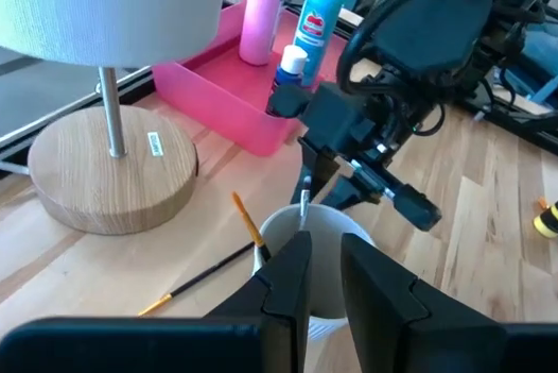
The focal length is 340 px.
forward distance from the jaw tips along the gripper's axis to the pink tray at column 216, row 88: 0.293 m
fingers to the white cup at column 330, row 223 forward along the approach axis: 0.126 m
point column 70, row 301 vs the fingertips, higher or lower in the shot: Lower
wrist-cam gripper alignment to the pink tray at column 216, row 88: 0.097 m left / 0.036 m up
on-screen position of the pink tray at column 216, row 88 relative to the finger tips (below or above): Above
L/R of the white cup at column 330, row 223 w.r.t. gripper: Right
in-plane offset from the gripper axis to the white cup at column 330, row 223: 0.014 m right / 0.048 m down
